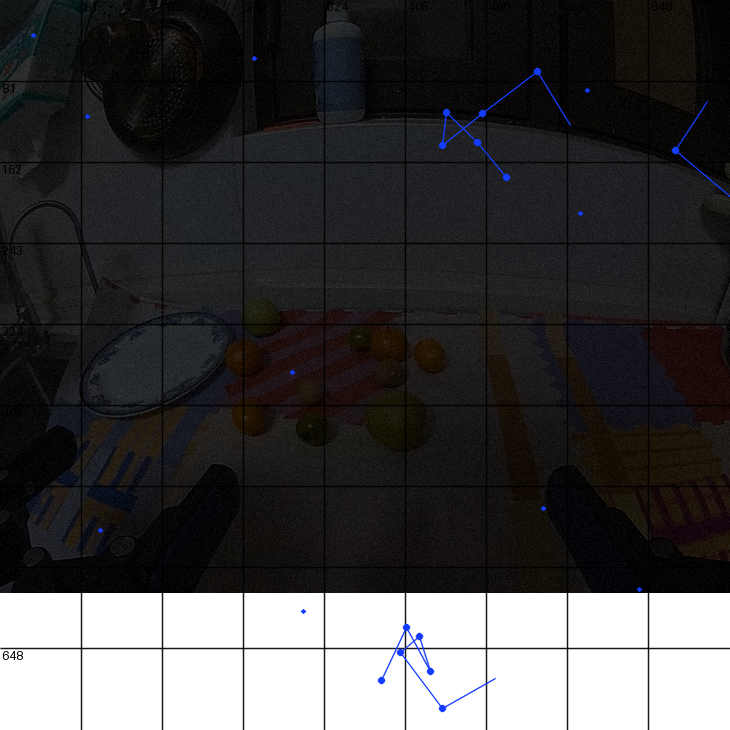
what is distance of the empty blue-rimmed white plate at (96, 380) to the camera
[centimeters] 37.4
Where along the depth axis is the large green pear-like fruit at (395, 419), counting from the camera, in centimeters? 26.9
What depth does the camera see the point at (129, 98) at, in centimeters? 35.9
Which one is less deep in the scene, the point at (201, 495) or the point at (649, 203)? point at (201, 495)
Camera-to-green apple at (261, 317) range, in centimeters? 44.3
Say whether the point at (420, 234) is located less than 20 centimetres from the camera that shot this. No
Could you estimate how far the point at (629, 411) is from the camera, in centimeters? 29.5
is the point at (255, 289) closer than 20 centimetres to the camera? No
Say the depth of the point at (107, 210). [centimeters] 48.4
